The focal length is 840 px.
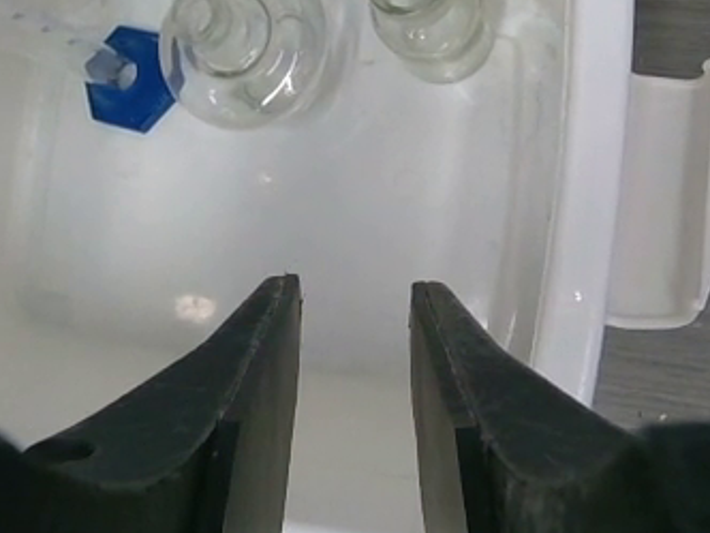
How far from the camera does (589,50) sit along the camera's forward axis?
7.70 inches

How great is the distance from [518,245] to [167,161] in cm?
18.1

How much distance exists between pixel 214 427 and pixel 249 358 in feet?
0.070

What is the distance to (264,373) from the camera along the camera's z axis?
0.103 m

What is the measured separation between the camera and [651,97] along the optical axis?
25.4 cm

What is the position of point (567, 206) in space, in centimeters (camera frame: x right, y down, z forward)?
(5.0, -1.4, 19.6)

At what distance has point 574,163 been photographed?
196 mm

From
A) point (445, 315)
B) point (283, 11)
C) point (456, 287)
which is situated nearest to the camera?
point (445, 315)

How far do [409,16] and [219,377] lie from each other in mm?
236

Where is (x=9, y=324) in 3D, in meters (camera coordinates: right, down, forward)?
(-0.181, 0.030, 0.446)

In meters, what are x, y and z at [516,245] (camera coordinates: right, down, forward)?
(0.071, -0.010, 0.371)

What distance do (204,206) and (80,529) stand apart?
0.377 metres

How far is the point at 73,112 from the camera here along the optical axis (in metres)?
0.442

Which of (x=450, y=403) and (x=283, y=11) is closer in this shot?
(x=450, y=403)

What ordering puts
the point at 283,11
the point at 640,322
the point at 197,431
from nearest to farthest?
the point at 197,431
the point at 640,322
the point at 283,11

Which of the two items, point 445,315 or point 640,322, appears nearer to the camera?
point 445,315

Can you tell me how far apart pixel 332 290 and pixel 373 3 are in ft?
0.464

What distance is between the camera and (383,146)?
0.391m

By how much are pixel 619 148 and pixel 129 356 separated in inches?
11.89

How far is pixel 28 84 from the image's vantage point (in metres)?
0.448

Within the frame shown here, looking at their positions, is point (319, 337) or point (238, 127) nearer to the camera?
point (238, 127)

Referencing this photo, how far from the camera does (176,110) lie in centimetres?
42.3

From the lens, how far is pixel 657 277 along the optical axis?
22.9 centimetres
